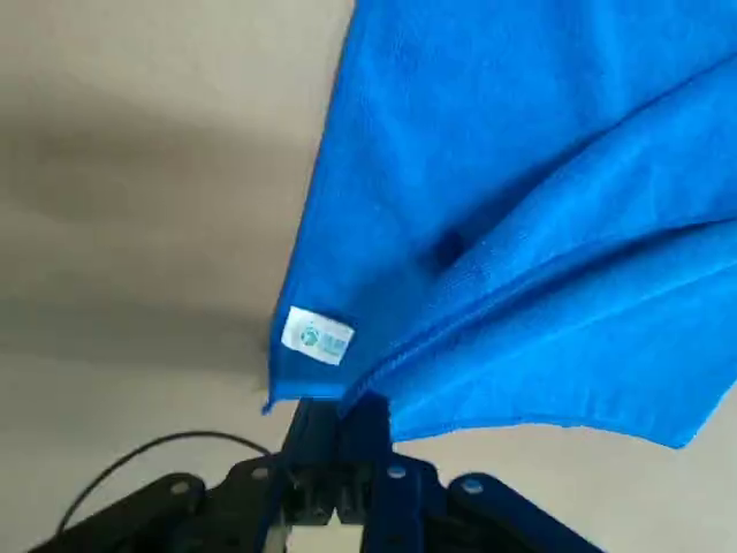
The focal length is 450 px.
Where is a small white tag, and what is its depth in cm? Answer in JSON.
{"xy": [319, 335], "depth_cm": 23.0}
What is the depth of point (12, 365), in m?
0.20
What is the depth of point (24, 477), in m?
0.22
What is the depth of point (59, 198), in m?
0.17
